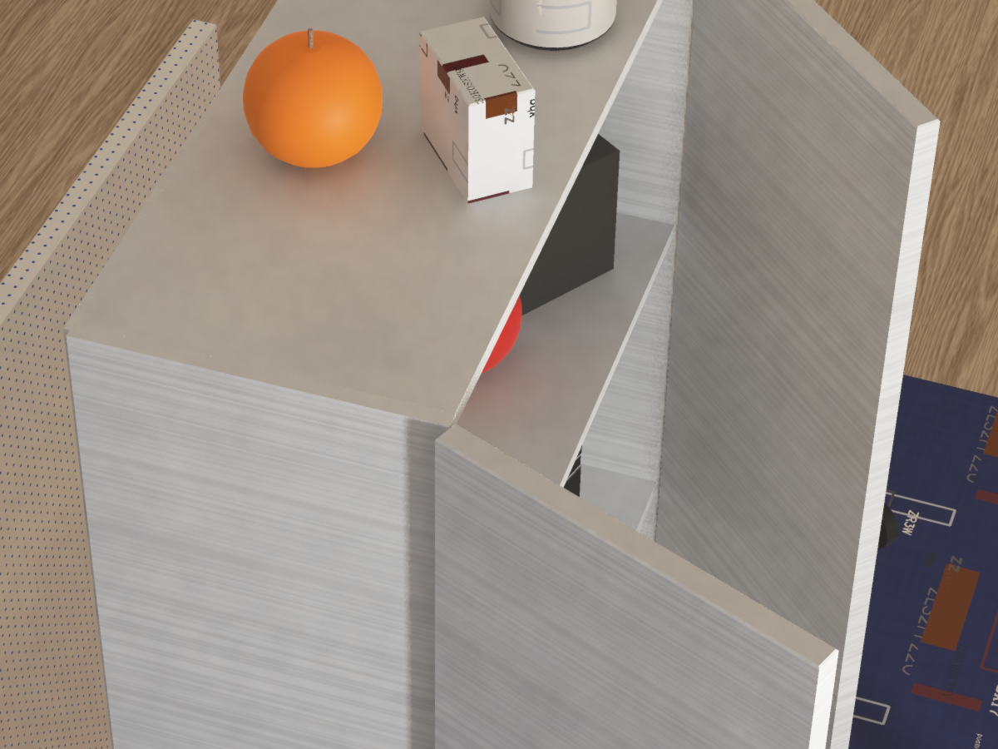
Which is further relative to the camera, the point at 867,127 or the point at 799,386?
the point at 799,386

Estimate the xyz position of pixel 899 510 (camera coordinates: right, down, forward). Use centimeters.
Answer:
(29.9, 10.2, 220.0)

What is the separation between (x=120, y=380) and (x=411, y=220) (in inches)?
6.44

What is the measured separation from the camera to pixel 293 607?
4.686 feet

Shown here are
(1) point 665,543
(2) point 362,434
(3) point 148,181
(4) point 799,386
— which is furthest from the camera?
(3) point 148,181

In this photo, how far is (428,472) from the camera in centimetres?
133.5

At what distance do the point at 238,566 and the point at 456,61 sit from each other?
0.265 m

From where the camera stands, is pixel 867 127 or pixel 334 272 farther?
pixel 867 127

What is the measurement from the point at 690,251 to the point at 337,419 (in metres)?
0.472

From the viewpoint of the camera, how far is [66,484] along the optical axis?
2.259 metres

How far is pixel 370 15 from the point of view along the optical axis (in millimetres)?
1538

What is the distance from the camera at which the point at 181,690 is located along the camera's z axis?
149.9 centimetres

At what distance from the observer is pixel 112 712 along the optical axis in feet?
5.022

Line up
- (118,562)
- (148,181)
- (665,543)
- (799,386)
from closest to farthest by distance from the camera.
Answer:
(118,562) < (799,386) < (665,543) < (148,181)

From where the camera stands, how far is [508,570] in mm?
1323

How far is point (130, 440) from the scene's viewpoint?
4.546ft

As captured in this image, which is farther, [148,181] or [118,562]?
[148,181]

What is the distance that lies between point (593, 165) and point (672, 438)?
0.884 ft

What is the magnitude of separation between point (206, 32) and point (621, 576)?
3.772 feet

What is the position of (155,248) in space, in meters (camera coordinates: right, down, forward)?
(-0.163, -0.060, 1.399)

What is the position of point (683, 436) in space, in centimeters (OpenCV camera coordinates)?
(11.6, 3.9, 184.9)

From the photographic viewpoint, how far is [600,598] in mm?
1287

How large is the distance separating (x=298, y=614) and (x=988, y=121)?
2.548 meters
